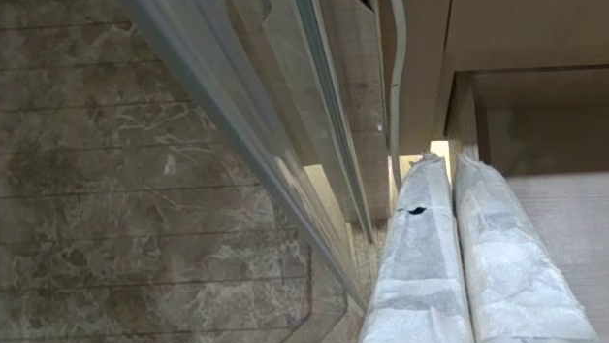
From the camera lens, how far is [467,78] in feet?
2.212

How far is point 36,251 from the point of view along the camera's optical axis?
103.8 centimetres

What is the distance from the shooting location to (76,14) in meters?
1.160

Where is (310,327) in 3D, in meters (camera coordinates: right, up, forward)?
(0.010, -0.237, 0.955)

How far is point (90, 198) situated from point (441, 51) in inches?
27.15

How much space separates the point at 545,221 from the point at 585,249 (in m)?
0.059

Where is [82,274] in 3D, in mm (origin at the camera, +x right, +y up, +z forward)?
(-336, -160, 1017)

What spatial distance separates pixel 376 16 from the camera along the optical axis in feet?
1.364

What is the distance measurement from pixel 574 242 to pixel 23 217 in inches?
32.75

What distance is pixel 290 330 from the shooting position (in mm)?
956

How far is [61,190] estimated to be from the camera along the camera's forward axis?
3.497 feet

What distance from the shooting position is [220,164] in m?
1.045

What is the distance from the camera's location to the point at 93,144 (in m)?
1.085

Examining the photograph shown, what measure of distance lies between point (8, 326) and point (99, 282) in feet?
0.477

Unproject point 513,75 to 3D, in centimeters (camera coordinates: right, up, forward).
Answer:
(22.3, 10.3, 65.9)

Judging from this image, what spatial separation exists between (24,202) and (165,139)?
0.238 metres

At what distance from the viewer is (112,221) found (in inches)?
40.93
